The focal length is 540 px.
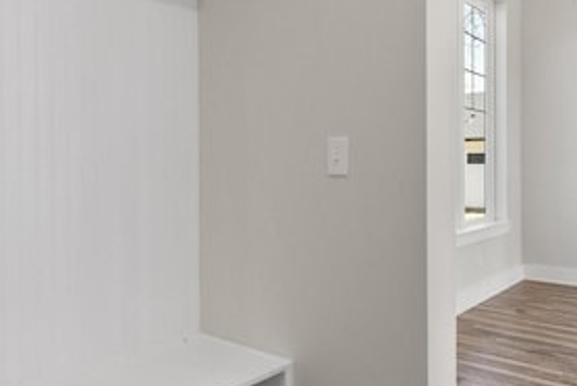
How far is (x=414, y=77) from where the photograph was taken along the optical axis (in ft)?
5.14

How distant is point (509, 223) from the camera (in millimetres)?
4773

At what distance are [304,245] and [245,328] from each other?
0.44m

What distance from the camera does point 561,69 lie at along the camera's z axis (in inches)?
187

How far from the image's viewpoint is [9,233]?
1653 mm

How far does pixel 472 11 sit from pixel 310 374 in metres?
3.66

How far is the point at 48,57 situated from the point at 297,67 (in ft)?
2.65

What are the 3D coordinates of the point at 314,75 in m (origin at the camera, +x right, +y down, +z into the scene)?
(0.09, -0.40, 1.81)

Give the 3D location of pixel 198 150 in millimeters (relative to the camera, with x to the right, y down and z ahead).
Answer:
(-366, -178, 2201)

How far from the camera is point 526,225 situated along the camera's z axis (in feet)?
16.5

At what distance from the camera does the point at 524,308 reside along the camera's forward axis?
4.12 m

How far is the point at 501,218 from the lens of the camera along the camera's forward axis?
475 cm

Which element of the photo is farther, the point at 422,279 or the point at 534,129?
the point at 534,129

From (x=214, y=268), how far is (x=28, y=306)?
2.28 ft

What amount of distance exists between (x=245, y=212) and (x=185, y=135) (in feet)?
1.35

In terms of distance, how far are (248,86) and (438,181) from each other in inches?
31.5

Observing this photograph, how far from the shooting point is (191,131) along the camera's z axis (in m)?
2.18

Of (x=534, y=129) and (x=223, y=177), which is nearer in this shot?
(x=223, y=177)

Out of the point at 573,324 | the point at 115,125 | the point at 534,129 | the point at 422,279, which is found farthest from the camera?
the point at 534,129

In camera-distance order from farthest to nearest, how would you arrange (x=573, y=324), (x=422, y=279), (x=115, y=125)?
1. (x=573, y=324)
2. (x=115, y=125)
3. (x=422, y=279)

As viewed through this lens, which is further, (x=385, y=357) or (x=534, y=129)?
(x=534, y=129)

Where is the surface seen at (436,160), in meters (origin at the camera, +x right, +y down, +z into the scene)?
(0.45, -0.10, 1.61)

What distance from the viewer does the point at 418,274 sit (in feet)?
5.20
